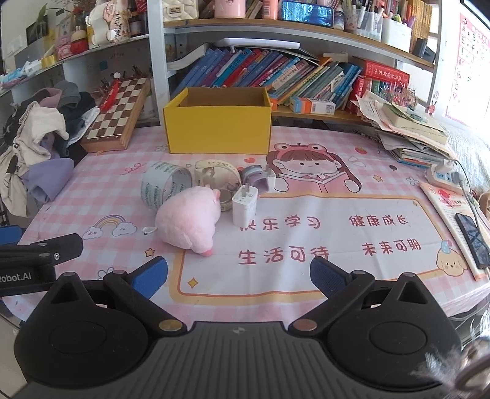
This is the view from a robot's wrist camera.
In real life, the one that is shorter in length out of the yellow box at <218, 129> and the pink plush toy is the pink plush toy.
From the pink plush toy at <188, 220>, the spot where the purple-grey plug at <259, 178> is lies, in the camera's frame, 9.5 cm to the right, 6.2 cm up and 8.8 cm forward.
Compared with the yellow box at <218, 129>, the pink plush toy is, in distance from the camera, closer.
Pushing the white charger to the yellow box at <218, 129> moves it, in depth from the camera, farther
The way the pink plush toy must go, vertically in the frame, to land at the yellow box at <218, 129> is up.
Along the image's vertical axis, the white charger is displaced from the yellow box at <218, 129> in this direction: down.
